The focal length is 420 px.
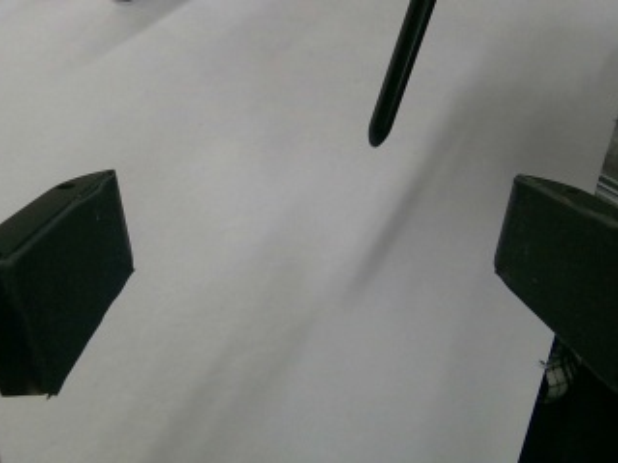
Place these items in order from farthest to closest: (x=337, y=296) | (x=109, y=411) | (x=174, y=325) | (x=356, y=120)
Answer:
(x=356, y=120) → (x=337, y=296) → (x=174, y=325) → (x=109, y=411)

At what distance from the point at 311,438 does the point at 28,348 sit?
11.8 centimetres

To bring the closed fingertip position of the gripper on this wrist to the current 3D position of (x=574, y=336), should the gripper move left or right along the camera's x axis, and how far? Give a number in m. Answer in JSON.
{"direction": "right", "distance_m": 0.049}

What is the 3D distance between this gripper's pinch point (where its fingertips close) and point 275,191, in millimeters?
105

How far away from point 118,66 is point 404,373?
22.3 centimetres

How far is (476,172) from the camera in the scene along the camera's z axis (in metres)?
0.244

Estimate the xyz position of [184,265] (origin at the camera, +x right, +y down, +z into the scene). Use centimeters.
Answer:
(-5.5, 1.5, 18.1)

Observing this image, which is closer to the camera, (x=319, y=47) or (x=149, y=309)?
(x=149, y=309)

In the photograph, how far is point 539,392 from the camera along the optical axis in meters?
0.185

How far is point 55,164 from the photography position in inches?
7.66

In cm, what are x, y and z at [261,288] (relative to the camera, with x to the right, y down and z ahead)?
(-2.1, 2.5, 18.2)

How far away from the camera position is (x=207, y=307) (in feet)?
0.568

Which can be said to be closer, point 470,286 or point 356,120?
point 470,286

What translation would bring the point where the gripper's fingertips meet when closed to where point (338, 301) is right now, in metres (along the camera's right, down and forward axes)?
(0.013, 0.036, 0.078)

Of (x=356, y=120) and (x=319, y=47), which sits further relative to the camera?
(x=319, y=47)

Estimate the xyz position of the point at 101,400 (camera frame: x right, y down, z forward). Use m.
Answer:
(-0.075, 0.061, 0.148)

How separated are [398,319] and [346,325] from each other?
0.024 metres

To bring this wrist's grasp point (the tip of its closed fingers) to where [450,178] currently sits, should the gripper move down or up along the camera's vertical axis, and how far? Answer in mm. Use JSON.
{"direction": "up", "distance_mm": 25}

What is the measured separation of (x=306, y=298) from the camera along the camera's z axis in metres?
0.184

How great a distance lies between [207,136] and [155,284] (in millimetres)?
88

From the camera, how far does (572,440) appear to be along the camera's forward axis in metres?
0.199

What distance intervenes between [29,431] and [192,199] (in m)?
0.111

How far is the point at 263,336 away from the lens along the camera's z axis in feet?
0.562

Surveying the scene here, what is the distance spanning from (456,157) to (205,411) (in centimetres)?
19.1

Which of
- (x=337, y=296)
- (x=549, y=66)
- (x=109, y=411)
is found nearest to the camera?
(x=109, y=411)

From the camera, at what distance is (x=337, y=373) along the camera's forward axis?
0.169 m

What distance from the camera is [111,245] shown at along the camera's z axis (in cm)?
8.6
